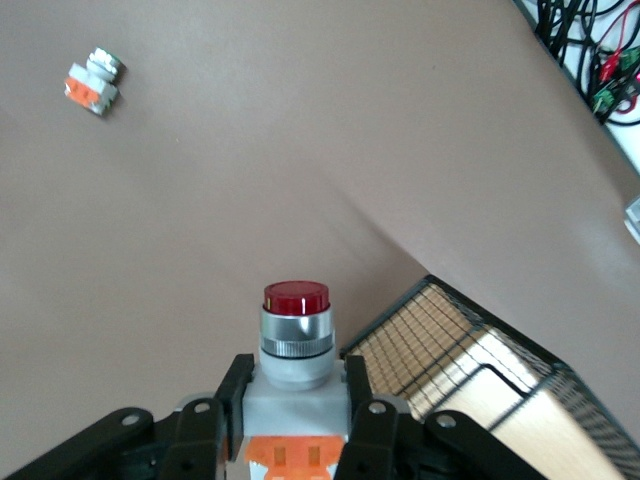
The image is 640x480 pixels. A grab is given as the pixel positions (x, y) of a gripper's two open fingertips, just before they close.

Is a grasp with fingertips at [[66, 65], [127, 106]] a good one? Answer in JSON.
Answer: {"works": true}

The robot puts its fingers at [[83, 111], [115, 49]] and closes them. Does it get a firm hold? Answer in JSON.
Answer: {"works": true}

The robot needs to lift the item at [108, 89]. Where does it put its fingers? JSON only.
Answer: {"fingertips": [[68, 62], [128, 105]]}

